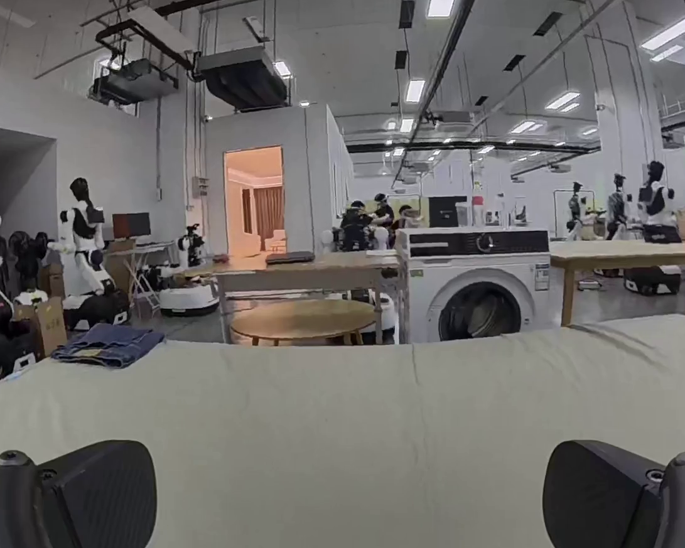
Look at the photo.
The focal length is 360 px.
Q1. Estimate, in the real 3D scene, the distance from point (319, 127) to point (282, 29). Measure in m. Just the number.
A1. 2.60

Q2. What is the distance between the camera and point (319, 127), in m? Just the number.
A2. 6.11

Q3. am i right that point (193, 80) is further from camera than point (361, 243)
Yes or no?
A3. yes

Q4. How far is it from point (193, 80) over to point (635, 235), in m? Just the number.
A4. 7.37

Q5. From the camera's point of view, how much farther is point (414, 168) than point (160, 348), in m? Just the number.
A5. 6.80

